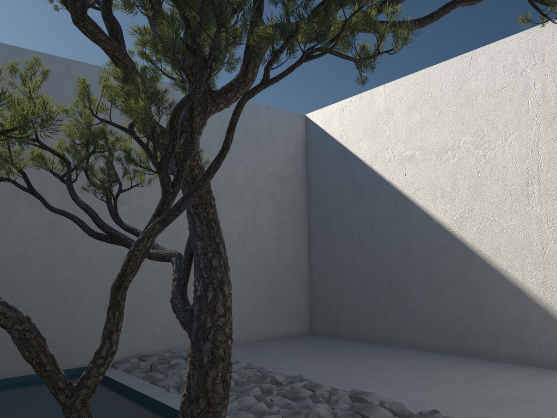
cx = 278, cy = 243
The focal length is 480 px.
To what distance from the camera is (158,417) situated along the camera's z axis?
9.66 feet

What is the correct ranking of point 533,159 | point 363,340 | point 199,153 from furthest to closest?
1. point 363,340
2. point 533,159
3. point 199,153

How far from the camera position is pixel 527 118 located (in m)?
3.96

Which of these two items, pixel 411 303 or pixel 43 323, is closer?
pixel 43 323

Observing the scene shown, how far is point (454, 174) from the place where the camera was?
14.7 feet

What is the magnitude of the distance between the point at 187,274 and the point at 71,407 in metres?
0.61

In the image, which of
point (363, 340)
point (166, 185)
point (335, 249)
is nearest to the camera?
point (166, 185)

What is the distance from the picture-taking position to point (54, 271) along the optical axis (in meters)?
4.16

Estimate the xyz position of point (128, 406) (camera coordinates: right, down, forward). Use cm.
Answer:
(-99, 108, 319)

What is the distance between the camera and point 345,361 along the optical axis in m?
4.26

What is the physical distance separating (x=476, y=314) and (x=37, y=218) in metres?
3.91

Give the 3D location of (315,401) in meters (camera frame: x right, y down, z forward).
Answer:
(0.23, 0.98, 2.98)

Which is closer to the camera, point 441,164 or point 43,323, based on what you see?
point 43,323

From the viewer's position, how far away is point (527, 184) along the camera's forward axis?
396 centimetres

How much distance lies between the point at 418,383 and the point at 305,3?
9.54ft

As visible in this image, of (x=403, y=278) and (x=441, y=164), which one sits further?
(x=403, y=278)

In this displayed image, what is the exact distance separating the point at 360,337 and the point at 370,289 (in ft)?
1.83

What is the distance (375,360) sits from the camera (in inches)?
168

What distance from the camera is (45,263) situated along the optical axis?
411cm

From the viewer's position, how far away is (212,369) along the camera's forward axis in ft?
5.34

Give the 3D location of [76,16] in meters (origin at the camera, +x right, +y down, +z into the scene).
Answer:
(-0.55, -0.62, 1.30)

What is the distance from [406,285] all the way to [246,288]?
5.71 ft

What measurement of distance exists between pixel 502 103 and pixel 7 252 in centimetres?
433
